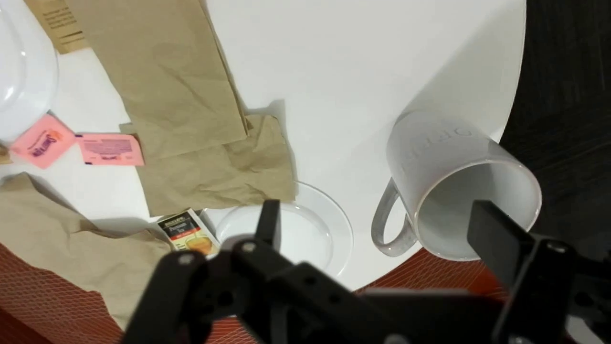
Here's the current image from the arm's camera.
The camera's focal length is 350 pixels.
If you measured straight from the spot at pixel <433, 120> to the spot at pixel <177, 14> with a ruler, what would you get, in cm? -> Approximately 22.8 cm
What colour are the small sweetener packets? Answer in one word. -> Pink
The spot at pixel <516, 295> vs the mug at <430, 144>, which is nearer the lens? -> The spot at pixel <516, 295>
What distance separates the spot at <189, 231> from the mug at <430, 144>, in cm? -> Approximately 26.8 cm
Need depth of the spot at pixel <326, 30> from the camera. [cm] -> Approximately 29.4 cm
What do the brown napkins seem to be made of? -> Paper
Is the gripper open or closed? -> It is open.
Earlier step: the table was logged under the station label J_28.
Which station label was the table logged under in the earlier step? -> The table was logged under the station label J_28.
